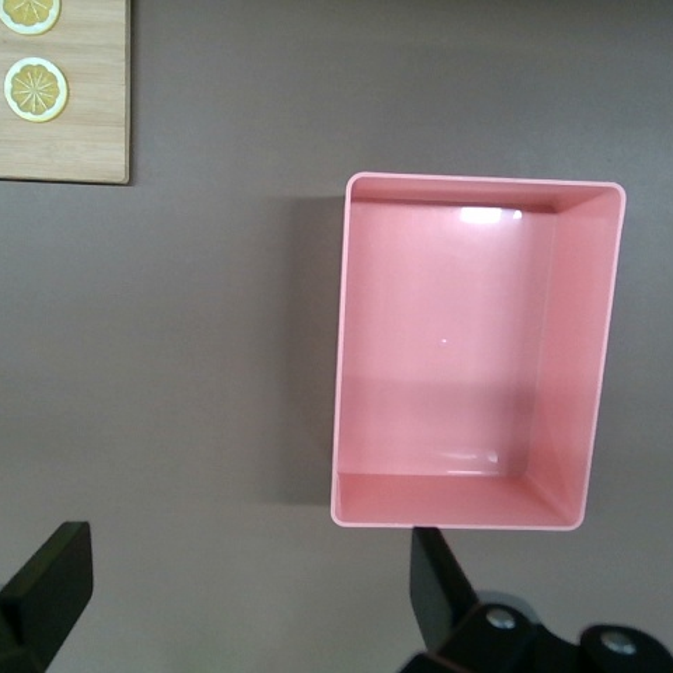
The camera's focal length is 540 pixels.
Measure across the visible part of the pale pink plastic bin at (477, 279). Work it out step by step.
Physical span ≈ 24.8 cm
Edges: (339, 347), (603, 360)
Span in pixels = √((603 − 339)² + (360 − 347)²) = 264 px
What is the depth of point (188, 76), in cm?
52.8
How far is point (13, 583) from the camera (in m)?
0.117
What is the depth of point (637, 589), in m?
0.625
